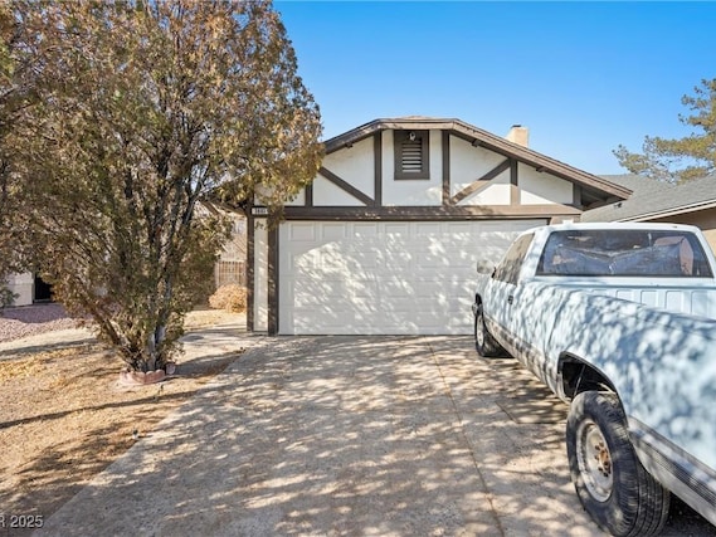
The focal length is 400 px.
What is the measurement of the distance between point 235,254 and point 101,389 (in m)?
9.04

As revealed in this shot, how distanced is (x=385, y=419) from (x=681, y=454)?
9.04ft

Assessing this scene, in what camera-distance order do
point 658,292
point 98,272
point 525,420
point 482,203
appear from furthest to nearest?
point 482,203, point 98,272, point 525,420, point 658,292

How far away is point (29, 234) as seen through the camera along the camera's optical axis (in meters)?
4.24

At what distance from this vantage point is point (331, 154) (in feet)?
26.9

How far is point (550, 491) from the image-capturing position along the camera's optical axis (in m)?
2.78

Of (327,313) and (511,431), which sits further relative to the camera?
(327,313)

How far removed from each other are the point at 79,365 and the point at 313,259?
4.19 meters

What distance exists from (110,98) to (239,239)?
31.4 ft

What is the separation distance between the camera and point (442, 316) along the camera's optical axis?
8136mm

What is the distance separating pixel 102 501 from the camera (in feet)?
9.39

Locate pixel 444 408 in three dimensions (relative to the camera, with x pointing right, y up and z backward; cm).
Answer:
(95, -152, -433)

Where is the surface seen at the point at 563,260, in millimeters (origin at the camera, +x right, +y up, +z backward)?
(2084, 78, -3995)

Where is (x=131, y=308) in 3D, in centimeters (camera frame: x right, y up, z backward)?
(-276, -49, -504)

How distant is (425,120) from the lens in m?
7.74

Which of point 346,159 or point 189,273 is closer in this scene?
point 189,273

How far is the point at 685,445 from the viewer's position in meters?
1.65

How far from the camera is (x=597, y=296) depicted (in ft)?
8.47

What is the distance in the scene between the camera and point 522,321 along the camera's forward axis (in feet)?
12.2

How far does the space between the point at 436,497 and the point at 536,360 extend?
4.51ft

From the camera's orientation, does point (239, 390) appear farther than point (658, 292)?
Yes

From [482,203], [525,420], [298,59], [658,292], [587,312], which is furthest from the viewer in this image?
[482,203]

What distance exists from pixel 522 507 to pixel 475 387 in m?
2.37
